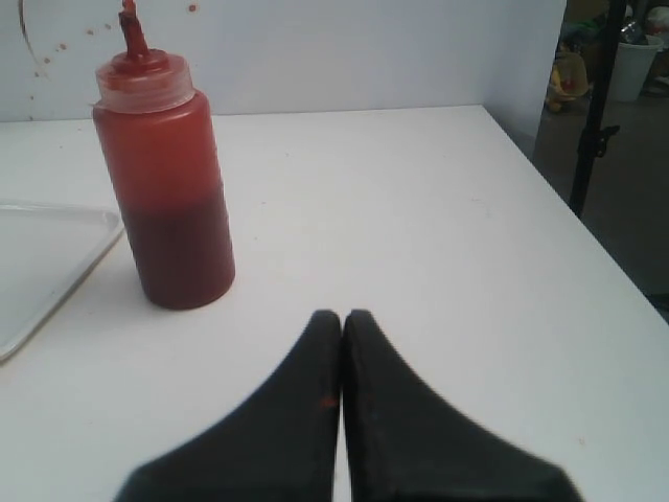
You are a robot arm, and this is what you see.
[request] Need depth of the spot at <264, 359> from the camera.
[reply] Approximately 0.336m
[request] Which would the camera see as farther away: the spot at <578, 16> or the spot at <346, 303>?
[reply] The spot at <578, 16>
[request] Tell me the distance between the spot at <418, 252> and the spot at <257, 194>.
[reply] Approximately 0.179m
[request] What's the camera's distance to the spot at <268, 104>?
[reply] Approximately 0.689m
[request] Which is more close to camera, the spot at <115, 446> or the spot at <257, 194>?
[reply] The spot at <115, 446>
[request] What's the distance from my viewpoint to the spot at <418, 252>?
[reply] Approximately 0.430m
[request] Could you tell me how far apart the spot at <346, 303> and the spot at <578, 16> really are?
[reply] Approximately 3.826m
